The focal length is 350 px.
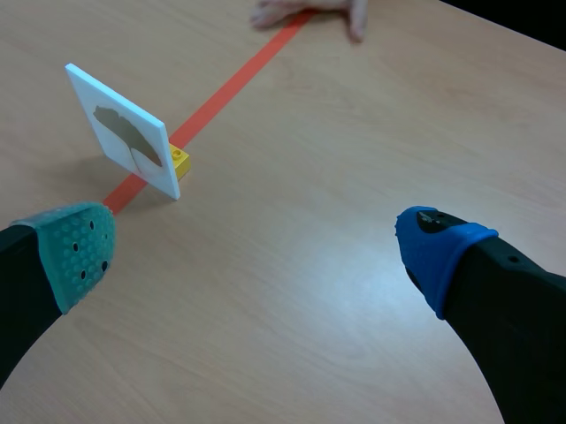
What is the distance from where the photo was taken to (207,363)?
0.27 m

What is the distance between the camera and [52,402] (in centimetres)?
24.1

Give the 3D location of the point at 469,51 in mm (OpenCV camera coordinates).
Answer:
(257, -226, 487)

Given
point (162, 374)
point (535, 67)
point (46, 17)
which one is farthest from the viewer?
point (535, 67)

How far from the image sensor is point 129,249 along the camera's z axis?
0.30 meters

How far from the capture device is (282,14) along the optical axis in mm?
472

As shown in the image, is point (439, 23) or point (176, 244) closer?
point (176, 244)

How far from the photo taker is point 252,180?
0.35 meters

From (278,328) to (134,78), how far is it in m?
0.32

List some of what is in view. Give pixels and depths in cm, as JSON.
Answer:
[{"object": "card", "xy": [119, 132], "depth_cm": 28.0}]

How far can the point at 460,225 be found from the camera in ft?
0.29

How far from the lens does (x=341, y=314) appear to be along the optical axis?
0.29 metres

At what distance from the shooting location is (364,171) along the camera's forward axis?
367 mm

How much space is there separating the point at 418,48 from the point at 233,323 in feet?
1.43

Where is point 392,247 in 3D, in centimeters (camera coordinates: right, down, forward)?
(9.9, 3.6, 33.1)

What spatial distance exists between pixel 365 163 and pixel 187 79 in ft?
0.75

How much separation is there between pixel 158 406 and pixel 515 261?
10.27 inches

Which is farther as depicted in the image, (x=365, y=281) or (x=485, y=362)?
(x=365, y=281)
